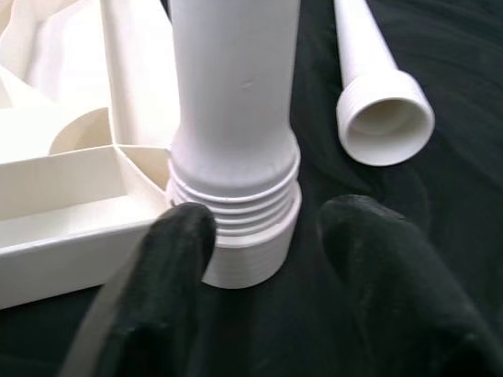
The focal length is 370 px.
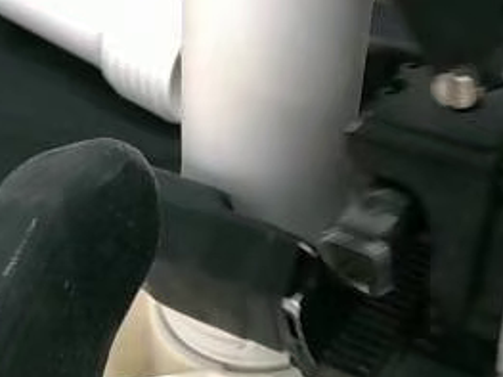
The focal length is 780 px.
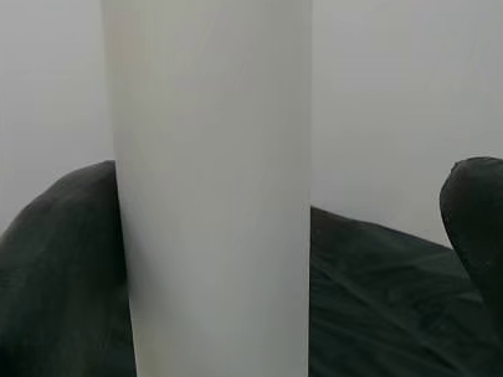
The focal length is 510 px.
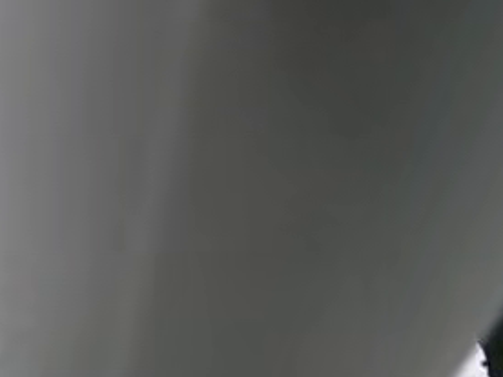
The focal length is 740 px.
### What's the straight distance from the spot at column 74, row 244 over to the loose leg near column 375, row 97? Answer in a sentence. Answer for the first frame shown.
Taking depth into account, the spot at column 74, row 244 and the loose leg near column 375, row 97 are 14.1 cm apart.

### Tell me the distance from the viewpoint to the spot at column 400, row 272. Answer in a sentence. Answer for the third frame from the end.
The estimated depth of the spot at column 400, row 272 from the camera is 13.5 cm.

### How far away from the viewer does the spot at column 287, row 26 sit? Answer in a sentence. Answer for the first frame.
The photo places the spot at column 287, row 26 at a depth of 8.6 cm.

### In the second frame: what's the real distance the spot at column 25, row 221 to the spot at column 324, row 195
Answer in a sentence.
The spot at column 25, row 221 and the spot at column 324, row 195 are 9.9 cm apart.

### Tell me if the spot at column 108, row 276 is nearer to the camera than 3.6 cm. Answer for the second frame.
Nope

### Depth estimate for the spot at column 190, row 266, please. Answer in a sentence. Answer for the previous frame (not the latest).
Along the camera's viewing axis, the spot at column 190, row 266 is 7.9 cm out.

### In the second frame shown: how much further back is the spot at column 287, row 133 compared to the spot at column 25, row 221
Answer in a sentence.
The spot at column 287, row 133 is farther from the camera than the spot at column 25, row 221 by 8.1 cm.

